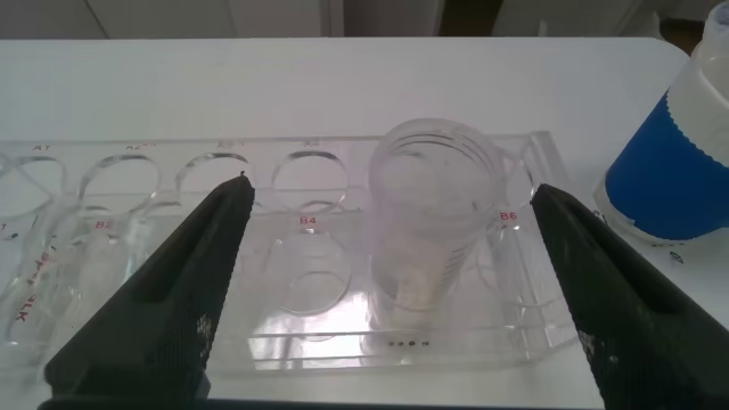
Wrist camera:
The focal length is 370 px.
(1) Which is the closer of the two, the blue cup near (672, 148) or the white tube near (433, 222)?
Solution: white tube
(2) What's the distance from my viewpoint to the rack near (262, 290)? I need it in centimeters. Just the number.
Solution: 18.1
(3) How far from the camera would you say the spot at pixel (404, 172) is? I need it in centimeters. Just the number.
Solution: 8.6
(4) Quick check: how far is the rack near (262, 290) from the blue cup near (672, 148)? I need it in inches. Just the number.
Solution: 8.0
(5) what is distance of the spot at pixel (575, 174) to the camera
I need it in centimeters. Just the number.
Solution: 23.3
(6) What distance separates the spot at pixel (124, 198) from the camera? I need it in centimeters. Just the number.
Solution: 14.0
